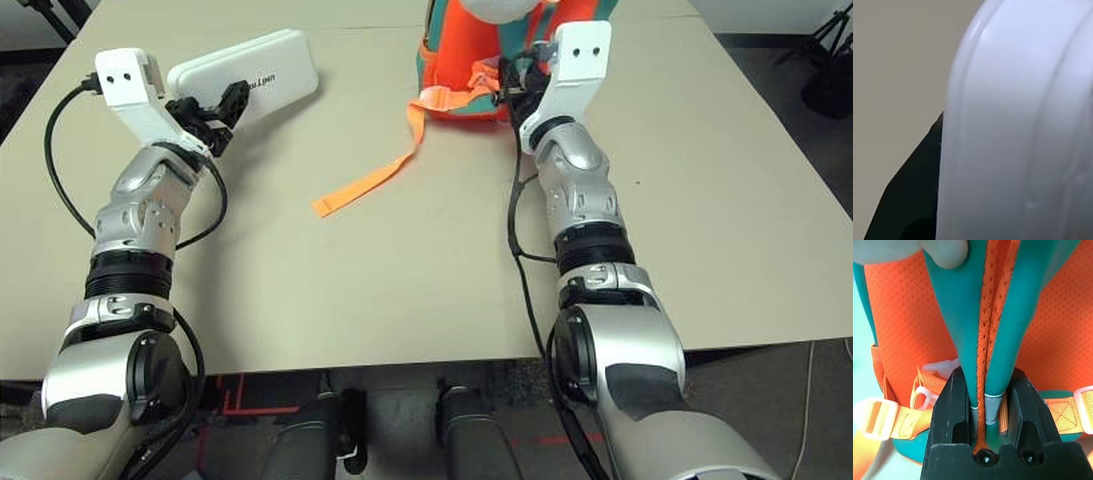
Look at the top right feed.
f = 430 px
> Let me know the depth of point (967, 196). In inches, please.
I'd say 3.2 in.
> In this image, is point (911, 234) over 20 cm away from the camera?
no
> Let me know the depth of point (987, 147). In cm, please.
I'd estimate 7.9 cm.
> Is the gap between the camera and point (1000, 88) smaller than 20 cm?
yes
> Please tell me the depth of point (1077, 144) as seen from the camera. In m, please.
0.077 m.
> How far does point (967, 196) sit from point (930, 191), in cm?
They're about 0.7 cm apart.
